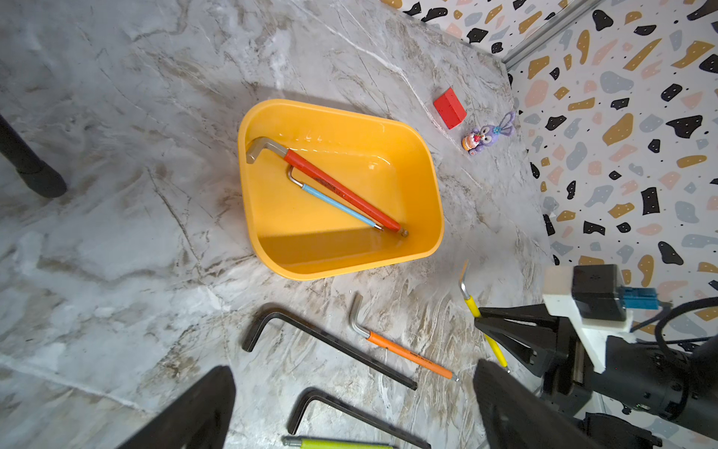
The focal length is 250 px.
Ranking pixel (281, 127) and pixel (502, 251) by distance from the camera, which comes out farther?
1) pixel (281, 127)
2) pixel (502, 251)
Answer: 2
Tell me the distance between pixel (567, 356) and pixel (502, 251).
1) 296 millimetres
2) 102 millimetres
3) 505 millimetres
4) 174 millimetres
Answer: 1
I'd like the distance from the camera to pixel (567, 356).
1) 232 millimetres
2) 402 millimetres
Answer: 1
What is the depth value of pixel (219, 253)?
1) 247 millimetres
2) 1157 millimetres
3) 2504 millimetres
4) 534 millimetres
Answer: 1
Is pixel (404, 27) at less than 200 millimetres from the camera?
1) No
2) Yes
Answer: 1
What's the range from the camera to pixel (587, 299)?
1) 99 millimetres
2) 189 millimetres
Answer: 2
